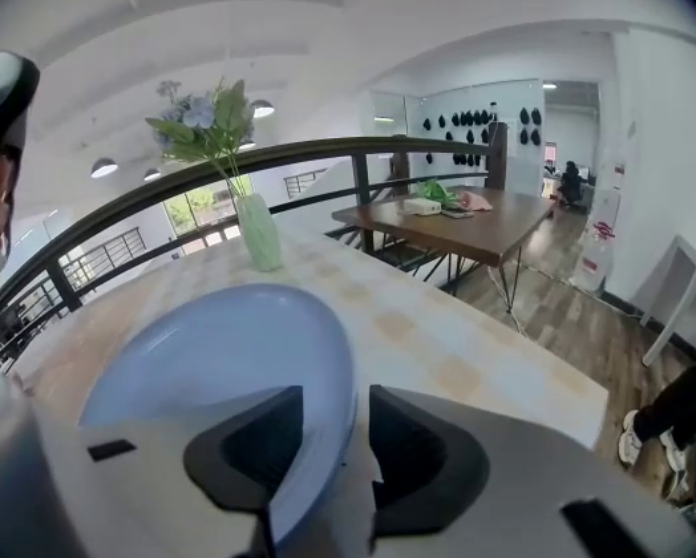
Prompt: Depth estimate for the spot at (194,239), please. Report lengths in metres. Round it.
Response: 0.65 m

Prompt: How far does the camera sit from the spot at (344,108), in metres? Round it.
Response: 3.15 m

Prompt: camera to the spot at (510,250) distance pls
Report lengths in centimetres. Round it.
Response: 36 cm

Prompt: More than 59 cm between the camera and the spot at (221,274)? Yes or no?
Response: no

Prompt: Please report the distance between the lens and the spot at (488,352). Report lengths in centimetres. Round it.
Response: 14 cm

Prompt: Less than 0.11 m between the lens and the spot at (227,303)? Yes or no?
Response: no

